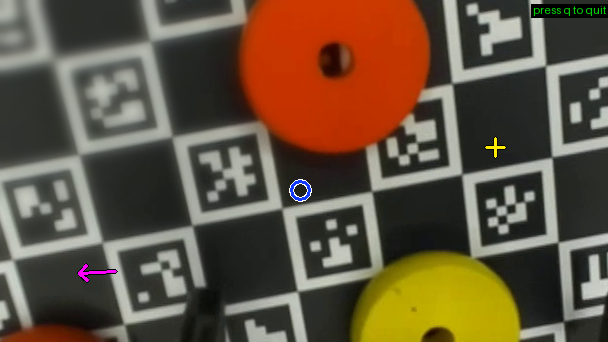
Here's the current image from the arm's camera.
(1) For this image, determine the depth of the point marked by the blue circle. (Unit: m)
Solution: Roughly 0.158 meters from the viewpoint.
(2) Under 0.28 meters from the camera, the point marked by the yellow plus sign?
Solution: Yes.
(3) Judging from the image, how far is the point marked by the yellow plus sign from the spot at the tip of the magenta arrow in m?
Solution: Estimated: 0.095 meters.
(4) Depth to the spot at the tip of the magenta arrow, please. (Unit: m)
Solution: I'd say 0.158 meters.
